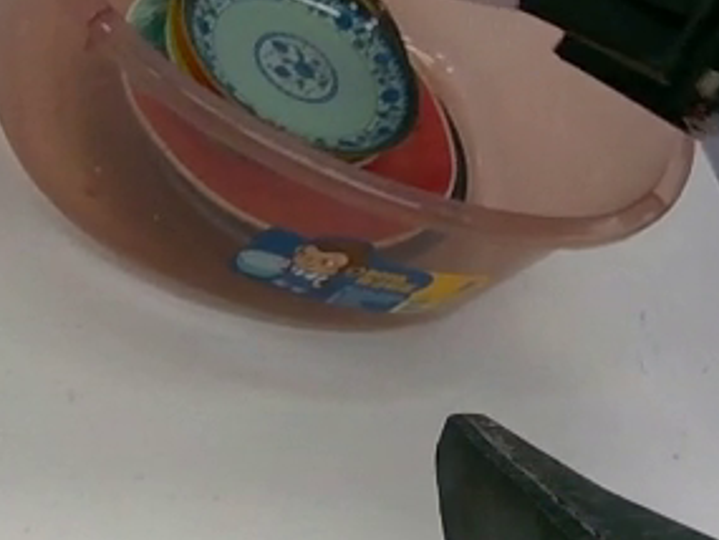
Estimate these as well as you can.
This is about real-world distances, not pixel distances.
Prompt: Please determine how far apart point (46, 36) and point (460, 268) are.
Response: 23.5 centimetres

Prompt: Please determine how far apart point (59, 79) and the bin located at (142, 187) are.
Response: 6.9 centimetres

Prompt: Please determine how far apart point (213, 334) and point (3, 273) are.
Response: 11.8 centimetres

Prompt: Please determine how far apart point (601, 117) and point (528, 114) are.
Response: 7.9 centimetres

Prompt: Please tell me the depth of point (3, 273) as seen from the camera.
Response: 48.9 centimetres

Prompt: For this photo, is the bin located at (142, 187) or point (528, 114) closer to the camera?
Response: The bin located at (142, 187)

